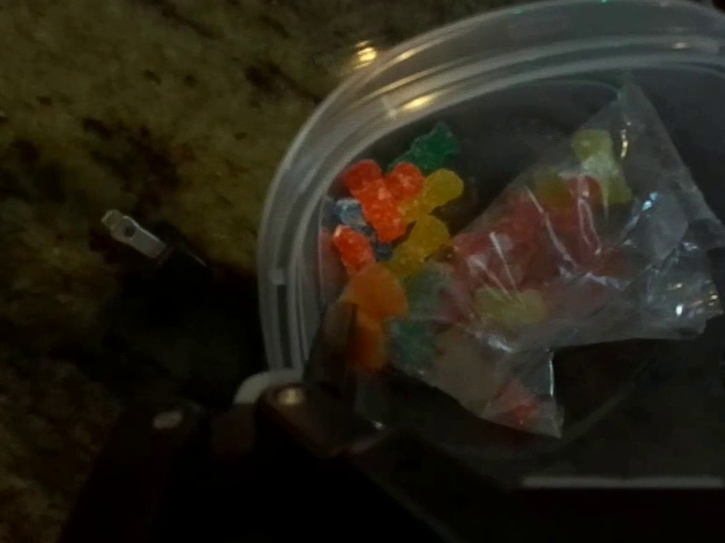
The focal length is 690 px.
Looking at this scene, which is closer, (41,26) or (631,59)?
(631,59)

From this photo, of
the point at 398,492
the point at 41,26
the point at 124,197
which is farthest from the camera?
the point at 124,197

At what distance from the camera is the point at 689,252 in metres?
0.22

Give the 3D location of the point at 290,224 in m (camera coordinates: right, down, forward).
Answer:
(-0.016, -0.011, 0.159)

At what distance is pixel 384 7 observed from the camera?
22.6 cm

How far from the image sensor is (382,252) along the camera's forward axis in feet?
0.78

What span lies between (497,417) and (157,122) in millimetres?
153

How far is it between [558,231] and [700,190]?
0.04 meters

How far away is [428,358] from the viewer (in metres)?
0.25

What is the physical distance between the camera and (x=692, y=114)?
0.628ft

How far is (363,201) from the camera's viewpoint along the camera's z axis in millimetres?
225

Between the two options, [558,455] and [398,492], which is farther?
[558,455]

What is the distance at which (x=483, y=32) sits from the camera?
0.514 ft

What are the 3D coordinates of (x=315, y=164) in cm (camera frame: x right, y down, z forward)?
(-1.0, -2.4, 15.6)

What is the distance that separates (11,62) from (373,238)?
0.12 m

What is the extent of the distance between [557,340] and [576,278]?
0.02m

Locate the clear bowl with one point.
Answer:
(601, 27)

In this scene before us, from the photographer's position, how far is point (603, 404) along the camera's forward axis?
261 mm
